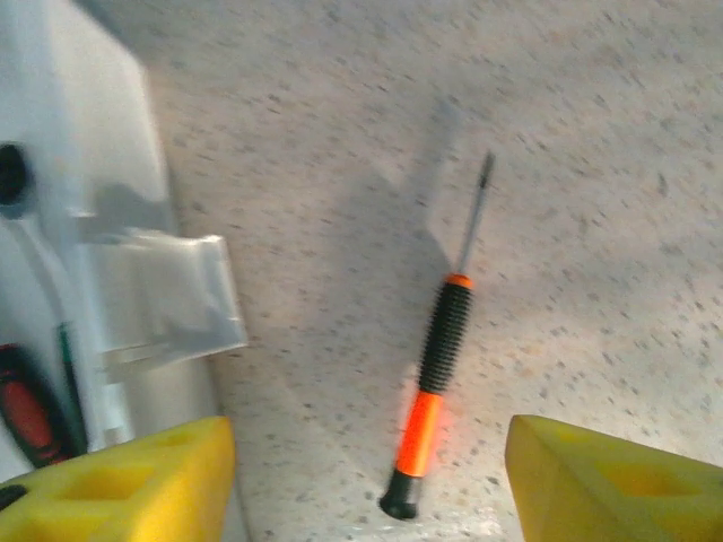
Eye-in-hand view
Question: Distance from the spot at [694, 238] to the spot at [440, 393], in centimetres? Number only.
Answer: 11.2

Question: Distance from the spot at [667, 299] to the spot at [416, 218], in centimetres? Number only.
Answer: 10.0

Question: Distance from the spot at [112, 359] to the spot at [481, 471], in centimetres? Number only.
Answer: 13.7

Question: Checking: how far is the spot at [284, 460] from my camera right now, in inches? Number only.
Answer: 7.3

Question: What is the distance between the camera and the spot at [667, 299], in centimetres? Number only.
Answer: 16.5

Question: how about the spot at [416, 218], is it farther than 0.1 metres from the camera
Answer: yes

